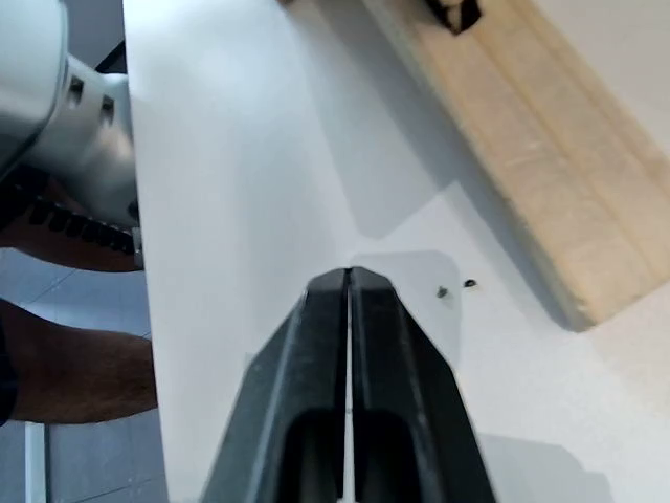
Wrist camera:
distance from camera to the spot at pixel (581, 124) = 10.7cm.
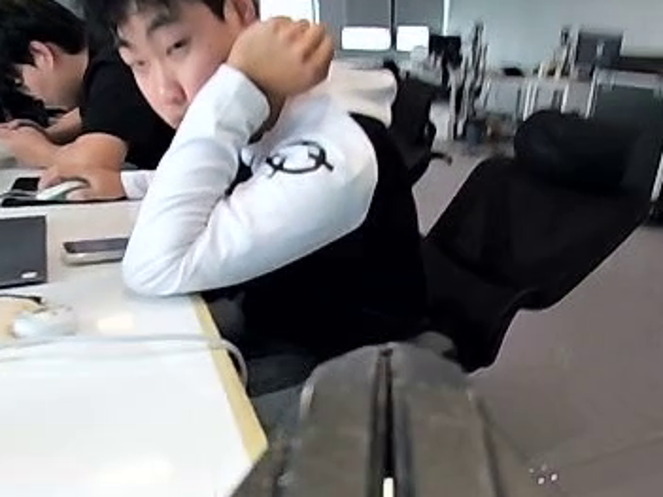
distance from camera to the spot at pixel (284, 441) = 6.9cm.
